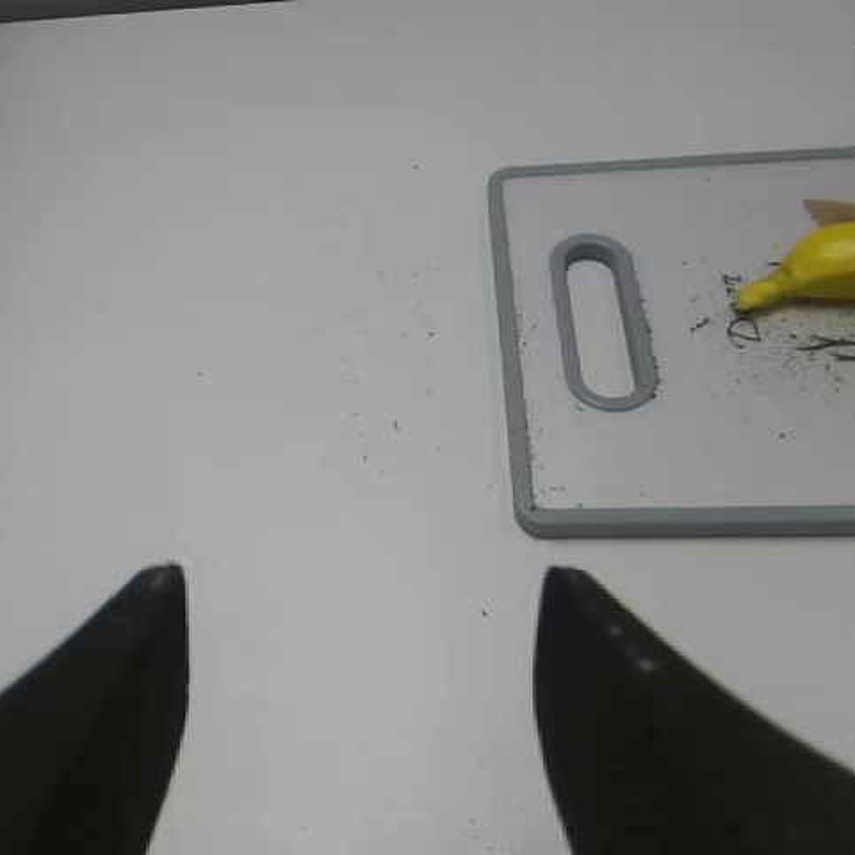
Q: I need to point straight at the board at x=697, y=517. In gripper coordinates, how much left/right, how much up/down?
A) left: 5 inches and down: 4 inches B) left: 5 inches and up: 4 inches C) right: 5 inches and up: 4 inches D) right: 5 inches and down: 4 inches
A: D
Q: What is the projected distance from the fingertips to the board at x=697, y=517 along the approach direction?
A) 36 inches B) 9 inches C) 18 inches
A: B
